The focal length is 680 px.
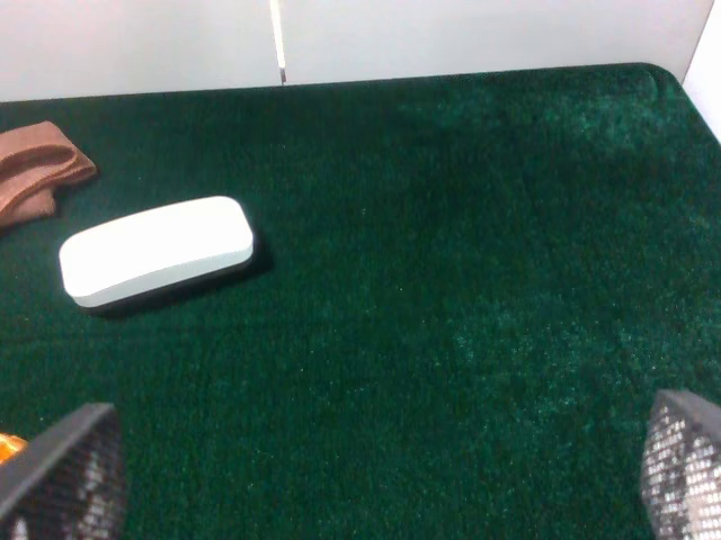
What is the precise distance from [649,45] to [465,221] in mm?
321

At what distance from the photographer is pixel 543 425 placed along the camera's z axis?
419 millimetres

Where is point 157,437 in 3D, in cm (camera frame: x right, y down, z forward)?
(-12.4, 10.0, 41.7)

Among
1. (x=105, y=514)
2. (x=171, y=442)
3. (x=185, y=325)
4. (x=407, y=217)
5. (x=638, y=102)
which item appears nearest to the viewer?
(x=105, y=514)

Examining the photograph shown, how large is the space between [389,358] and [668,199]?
0.896ft

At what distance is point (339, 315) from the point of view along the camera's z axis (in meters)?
0.48

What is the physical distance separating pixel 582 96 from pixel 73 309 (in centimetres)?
47.9

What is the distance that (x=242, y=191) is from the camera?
563mm

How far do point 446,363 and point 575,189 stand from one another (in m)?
0.21

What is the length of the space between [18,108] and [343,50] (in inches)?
12.19

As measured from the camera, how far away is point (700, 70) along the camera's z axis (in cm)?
69.6

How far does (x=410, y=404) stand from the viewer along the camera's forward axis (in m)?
0.43

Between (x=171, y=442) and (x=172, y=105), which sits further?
(x=172, y=105)

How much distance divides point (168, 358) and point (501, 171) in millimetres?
308

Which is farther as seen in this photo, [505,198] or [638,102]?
[638,102]

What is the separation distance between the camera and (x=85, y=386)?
441mm

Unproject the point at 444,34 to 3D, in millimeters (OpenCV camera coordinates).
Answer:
(79, -230, 671)

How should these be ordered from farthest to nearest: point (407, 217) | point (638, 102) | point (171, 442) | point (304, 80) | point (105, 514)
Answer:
1. point (304, 80)
2. point (638, 102)
3. point (407, 217)
4. point (171, 442)
5. point (105, 514)

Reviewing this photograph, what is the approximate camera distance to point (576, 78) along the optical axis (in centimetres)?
66.7

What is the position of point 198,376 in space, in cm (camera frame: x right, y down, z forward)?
(-10.6, 6.8, 44.5)

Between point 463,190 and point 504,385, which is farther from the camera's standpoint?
point 463,190

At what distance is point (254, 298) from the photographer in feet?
1.60

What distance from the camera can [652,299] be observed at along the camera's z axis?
484mm
